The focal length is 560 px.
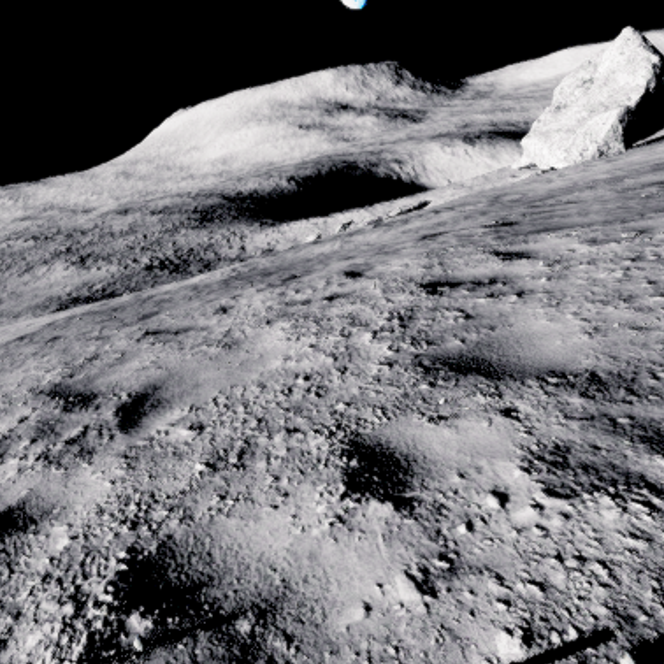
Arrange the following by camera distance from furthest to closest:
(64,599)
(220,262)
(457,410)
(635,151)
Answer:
(220,262)
(635,151)
(457,410)
(64,599)

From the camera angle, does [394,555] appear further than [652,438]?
No

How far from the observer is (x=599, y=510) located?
212cm

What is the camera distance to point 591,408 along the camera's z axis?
278 centimetres

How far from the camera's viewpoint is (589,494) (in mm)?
2207

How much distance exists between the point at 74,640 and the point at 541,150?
28.9m

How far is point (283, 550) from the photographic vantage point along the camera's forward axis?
230 cm

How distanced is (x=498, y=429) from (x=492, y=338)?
1.27 metres

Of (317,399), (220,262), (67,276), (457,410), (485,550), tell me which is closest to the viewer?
(485,550)

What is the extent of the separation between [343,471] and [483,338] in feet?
5.58

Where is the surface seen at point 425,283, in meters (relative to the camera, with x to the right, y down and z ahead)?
(0.97, -0.52, 5.86)

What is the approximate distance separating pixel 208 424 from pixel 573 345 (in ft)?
7.68

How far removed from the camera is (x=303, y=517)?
8.14 ft

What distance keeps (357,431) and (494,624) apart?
4.68ft

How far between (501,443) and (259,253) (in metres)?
60.3

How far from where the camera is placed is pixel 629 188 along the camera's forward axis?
32.7 feet

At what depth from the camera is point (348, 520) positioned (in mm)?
2390

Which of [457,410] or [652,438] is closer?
[652,438]

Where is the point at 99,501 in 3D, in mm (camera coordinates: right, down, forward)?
(-1235, 882, 3031)

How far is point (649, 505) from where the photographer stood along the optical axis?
82.0 inches

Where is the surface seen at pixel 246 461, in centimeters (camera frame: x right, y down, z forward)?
(-46, 68, 307)

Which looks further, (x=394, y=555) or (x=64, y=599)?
(x=64, y=599)

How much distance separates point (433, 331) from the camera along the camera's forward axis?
14.4 ft
